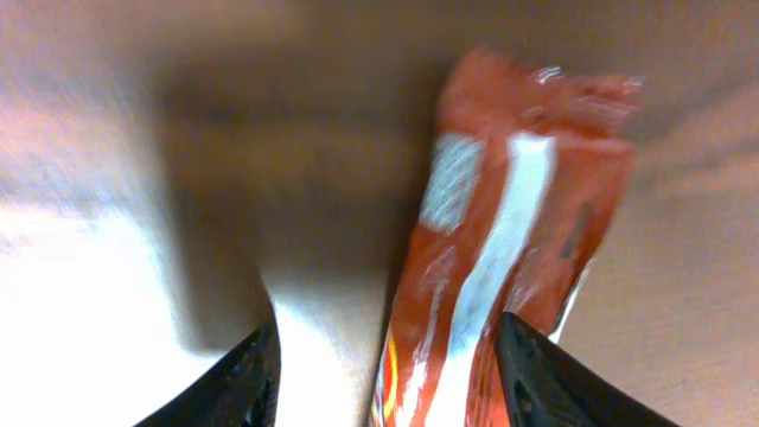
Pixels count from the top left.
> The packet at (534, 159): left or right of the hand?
right
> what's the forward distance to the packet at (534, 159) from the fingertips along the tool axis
Looks like 2.6 cm.
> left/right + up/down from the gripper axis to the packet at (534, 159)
Shift 4.2 cm to the right and 4.2 cm up.
